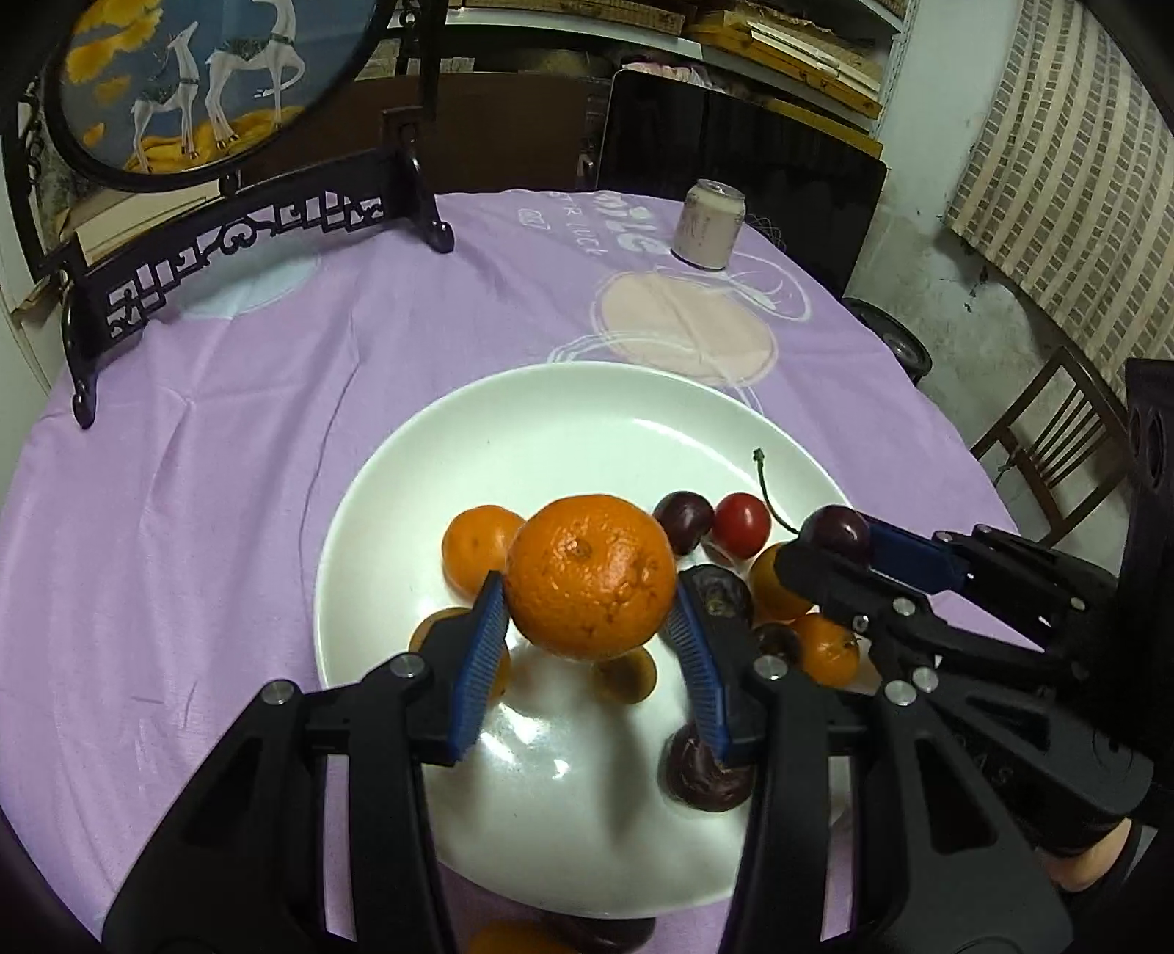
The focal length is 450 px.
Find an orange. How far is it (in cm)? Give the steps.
Position in the image: (593, 564)
Opposite edges: (504, 577), (674, 577)
Span in the image = 674 - 504 = 170 px
True span ≈ 4.2 cm
Distance = focal length × true span / span in the image = 450 × 4.2 / 170 = 11.1 cm
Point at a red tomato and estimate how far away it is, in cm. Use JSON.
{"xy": [739, 531], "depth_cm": 19.6}
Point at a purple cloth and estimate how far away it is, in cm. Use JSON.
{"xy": [258, 395], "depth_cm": 23.2}
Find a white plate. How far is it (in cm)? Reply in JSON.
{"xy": [556, 813], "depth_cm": 13.0}
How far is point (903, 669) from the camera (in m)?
0.08
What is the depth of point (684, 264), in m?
0.44
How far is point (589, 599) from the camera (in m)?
0.10
